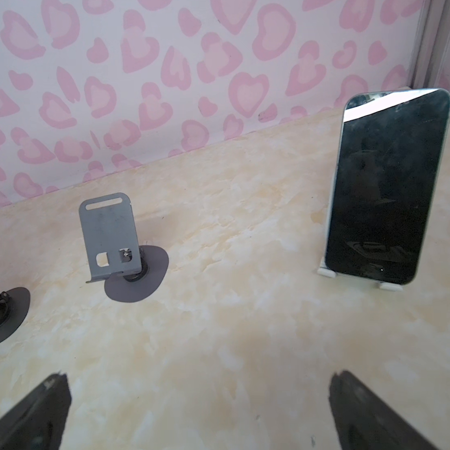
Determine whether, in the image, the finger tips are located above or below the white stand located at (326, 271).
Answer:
In the image, the finger tips are below the white stand located at (326, 271).
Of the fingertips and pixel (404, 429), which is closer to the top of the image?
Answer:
The fingertips are nearer the top of the image than pixel (404, 429).
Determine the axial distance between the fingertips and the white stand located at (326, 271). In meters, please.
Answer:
That'd be 0.156 meters.
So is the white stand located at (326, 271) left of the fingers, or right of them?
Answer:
From what I can see, right.
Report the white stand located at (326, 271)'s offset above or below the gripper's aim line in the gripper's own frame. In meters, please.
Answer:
The gripper should go 0.062 meters down.
